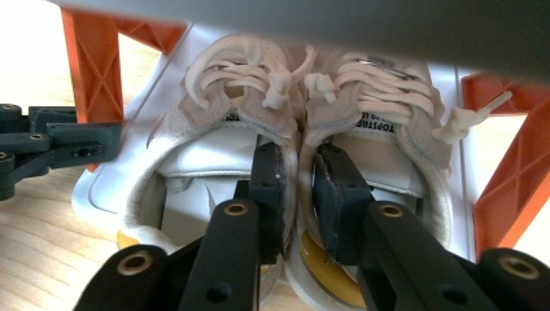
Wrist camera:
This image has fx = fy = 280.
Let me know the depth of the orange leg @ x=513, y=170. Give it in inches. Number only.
5.6

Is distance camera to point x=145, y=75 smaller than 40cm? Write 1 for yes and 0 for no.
1

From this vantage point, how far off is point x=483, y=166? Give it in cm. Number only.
19.4

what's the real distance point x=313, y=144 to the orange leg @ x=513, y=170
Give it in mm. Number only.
113

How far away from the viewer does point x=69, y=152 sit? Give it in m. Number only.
0.149

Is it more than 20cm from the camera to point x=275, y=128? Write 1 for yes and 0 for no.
0

